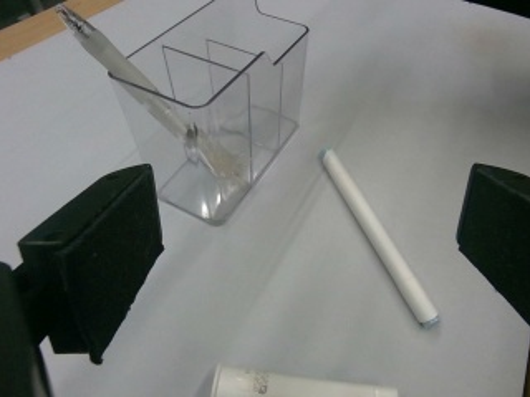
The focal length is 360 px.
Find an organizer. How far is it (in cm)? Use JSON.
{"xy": [191, 68], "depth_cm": 21.2}
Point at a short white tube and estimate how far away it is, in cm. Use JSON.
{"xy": [408, 285], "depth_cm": 21.7}
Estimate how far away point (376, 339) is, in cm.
20.6
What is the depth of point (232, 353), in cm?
19.9
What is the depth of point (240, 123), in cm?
21.1
